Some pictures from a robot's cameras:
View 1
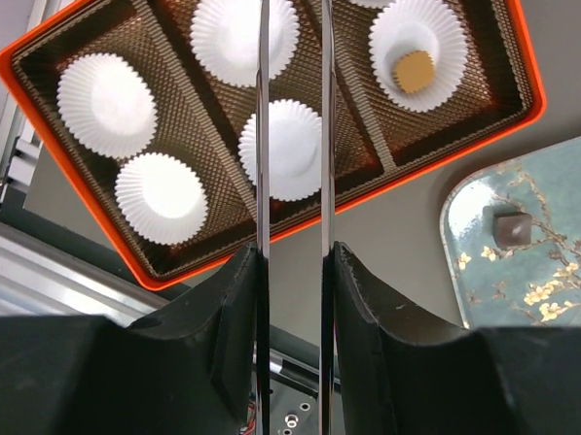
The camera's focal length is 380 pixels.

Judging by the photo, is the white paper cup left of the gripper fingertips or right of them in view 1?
right
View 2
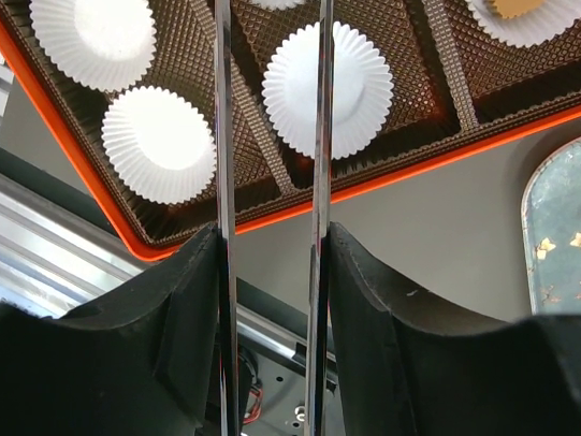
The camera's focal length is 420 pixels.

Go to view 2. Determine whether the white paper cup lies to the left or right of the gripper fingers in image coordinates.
left
